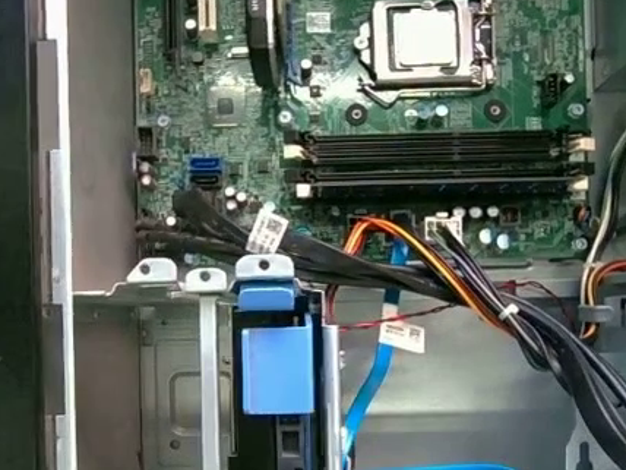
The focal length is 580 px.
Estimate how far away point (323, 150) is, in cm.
30.6
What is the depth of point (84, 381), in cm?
23.9
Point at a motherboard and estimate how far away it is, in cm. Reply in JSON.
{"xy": [321, 94], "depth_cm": 31.3}
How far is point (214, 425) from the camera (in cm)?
17.8
